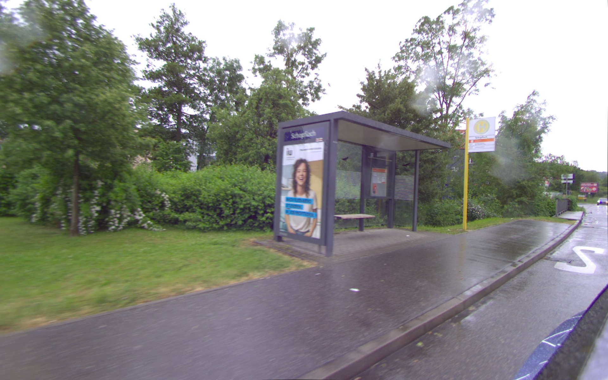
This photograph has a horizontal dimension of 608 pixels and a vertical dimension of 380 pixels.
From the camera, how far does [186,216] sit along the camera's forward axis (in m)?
10.0

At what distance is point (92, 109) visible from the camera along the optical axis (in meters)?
8.05

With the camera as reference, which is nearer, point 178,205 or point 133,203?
point 133,203

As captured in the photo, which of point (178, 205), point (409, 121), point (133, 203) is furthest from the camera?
point (409, 121)

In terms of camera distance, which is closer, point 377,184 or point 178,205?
point 377,184

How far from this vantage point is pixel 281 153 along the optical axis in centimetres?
666

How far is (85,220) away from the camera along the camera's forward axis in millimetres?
8977

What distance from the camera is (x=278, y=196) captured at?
670cm

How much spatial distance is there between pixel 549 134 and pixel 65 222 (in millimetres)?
23450

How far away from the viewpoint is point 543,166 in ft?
61.5

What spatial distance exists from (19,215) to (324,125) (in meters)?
10.5

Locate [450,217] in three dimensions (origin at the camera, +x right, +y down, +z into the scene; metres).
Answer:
(7.23, 1.43, 15.13)

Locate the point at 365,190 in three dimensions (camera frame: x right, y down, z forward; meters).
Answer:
(1.83, 0.10, 8.74)

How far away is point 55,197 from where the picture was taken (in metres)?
9.16

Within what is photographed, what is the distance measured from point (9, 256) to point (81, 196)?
3421 mm

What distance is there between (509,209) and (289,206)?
15.0 m

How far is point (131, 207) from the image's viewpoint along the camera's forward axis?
32.8 ft

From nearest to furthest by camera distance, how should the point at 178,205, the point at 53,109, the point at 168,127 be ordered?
the point at 53,109 → the point at 178,205 → the point at 168,127

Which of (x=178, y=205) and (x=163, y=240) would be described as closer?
(x=163, y=240)

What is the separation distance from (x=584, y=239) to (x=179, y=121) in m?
27.1

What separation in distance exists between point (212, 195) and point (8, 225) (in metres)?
6.23

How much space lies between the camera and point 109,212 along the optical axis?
9.50m

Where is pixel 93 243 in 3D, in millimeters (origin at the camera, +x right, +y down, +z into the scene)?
(-5045, 1357, 7679)
